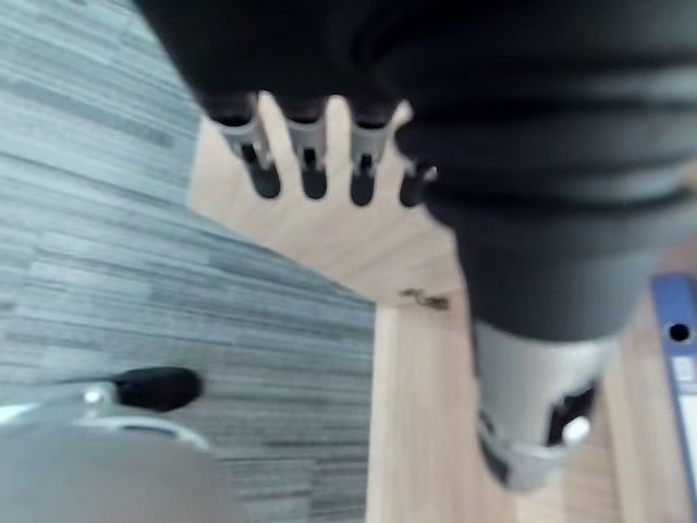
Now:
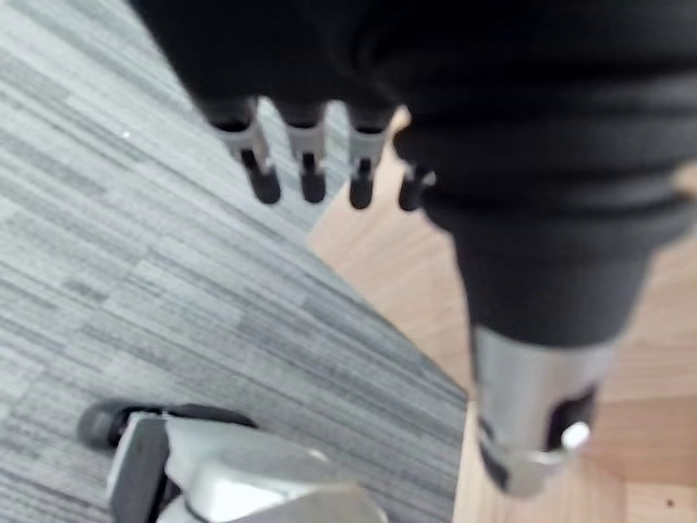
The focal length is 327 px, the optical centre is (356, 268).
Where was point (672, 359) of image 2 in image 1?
hidden
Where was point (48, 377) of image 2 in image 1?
out of view
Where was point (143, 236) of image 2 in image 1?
[23, 239]
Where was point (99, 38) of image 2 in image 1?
out of view
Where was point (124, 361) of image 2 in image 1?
[56, 353]
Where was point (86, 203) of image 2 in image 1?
out of view
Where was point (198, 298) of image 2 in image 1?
[103, 282]
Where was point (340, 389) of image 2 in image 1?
[262, 324]
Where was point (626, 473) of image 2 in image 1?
hidden
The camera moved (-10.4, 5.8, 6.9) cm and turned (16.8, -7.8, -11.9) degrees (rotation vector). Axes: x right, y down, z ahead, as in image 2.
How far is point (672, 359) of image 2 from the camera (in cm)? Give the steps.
In image 1: hidden, so can't triangulate
Depth by eye ≈ 31.2 cm
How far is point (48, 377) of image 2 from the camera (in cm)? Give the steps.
In image 1: out of view, so can't triangulate
Depth by eye ≈ 35.9 cm
